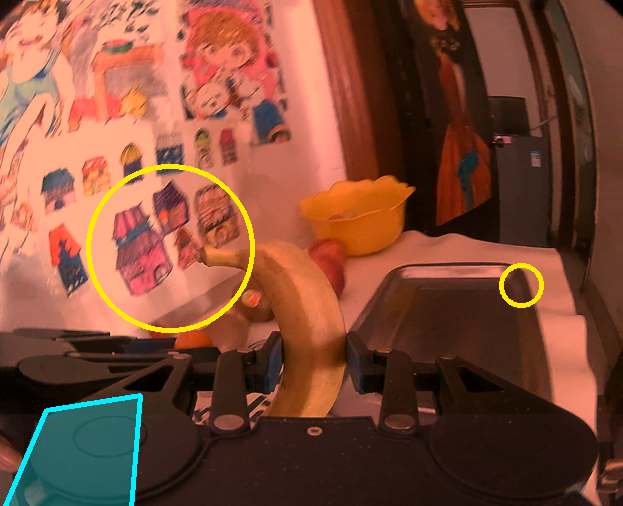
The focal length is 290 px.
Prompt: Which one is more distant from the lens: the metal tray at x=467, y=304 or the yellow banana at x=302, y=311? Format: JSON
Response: {"result": "metal tray"}

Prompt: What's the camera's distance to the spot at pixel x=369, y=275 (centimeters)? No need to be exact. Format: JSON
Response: {"result_cm": 45}

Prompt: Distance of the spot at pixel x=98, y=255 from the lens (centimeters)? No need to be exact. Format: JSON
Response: {"result_cm": 28}

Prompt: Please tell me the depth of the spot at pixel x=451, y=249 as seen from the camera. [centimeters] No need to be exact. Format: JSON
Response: {"result_cm": 48}

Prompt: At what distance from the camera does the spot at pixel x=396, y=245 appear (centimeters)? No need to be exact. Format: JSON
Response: {"result_cm": 54}

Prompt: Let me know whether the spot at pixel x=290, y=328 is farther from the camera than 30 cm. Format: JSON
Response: {"result": false}

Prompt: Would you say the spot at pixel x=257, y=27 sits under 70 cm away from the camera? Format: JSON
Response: {"result": true}

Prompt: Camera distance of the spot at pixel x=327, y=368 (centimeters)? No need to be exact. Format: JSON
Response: {"result_cm": 12}

